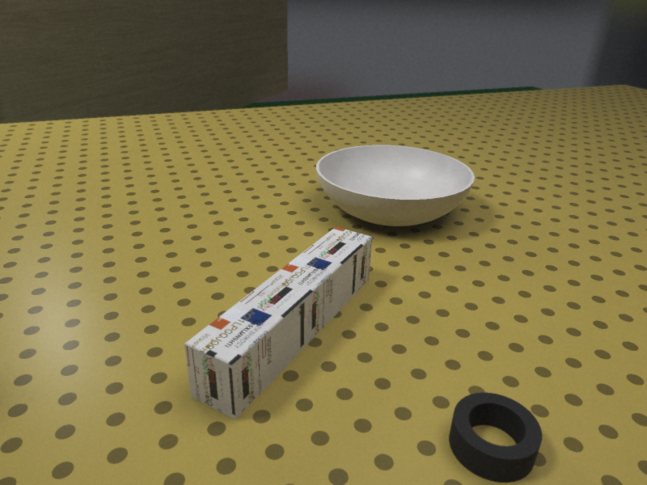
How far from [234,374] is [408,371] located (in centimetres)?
12.8

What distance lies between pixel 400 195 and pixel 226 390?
1.281ft

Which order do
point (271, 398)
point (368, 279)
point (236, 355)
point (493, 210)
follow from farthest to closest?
point (493, 210)
point (368, 279)
point (271, 398)
point (236, 355)

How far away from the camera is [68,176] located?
67.4cm

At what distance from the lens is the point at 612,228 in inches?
22.80

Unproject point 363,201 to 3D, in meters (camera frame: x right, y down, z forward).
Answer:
(0.040, -0.041, 0.515)

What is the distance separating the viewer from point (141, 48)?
141.20 inches

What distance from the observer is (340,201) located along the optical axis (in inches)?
21.26

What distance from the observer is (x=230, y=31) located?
4.41 metres

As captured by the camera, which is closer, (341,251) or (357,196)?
(341,251)

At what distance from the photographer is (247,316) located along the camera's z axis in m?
0.34

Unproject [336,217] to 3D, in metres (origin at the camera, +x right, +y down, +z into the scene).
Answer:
(0.015, -0.028, 0.584)

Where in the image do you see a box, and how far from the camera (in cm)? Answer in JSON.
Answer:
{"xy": [275, 322], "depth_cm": 33.3}

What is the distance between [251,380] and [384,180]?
39.0 cm

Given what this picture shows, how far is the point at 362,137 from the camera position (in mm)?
869

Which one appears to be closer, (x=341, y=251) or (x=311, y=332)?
(x=311, y=332)

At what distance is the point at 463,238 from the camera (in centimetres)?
54.8

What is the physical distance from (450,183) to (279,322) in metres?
0.35
